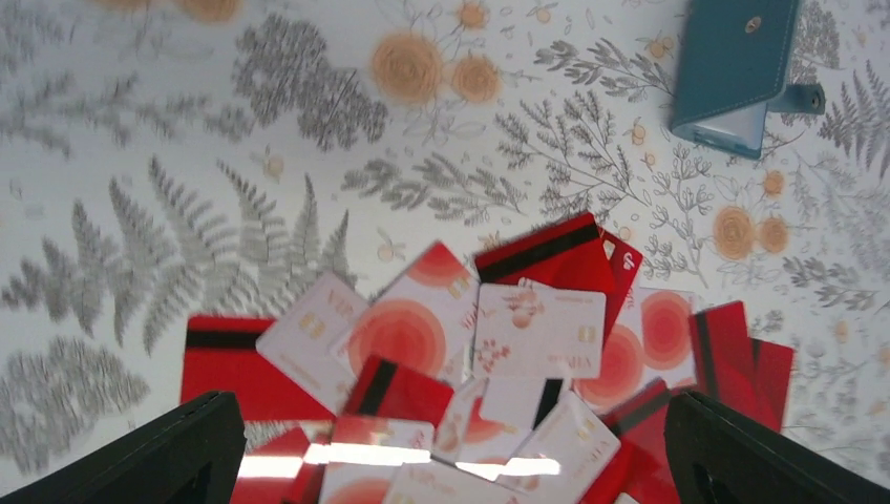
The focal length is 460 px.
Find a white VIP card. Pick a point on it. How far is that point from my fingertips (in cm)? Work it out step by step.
Where the fingertips would meet: at (455, 415), depth: about 9.5 cm
White VIP card: at (295, 341), depth: about 23.4 cm
Ahead = object depth - fingertip depth = 23.4 - 9.5 = 13.9 cm
Right of the fingertips: about -8.0 cm
Down from the fingertips: about 1.2 cm
Straight-line distance = sqrt(ahead^2 + right^2 + down^2) = sqrt(13.9^2 + (-8.0)^2 + 1.2^2) = 16.1 cm
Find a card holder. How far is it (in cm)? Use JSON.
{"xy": [734, 86], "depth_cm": 27.8}
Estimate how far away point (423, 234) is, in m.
0.258
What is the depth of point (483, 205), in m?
0.269
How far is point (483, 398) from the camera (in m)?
0.265
